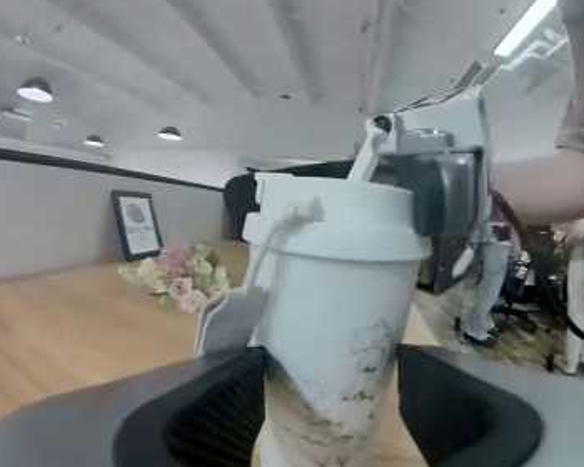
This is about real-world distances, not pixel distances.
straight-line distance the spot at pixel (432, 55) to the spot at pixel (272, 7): 248 cm
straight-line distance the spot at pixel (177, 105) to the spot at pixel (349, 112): 454 cm
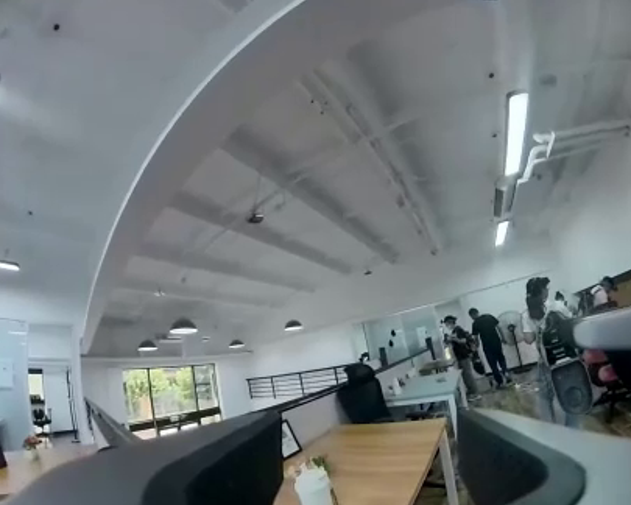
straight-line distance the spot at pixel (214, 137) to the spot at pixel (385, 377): 245 cm
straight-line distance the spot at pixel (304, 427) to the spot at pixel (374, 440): 47 cm
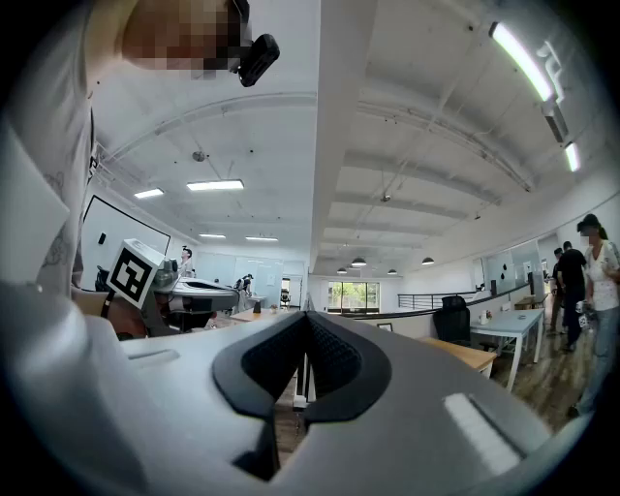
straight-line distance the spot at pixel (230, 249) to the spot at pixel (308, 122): 581 cm
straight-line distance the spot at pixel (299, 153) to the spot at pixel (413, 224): 495 cm
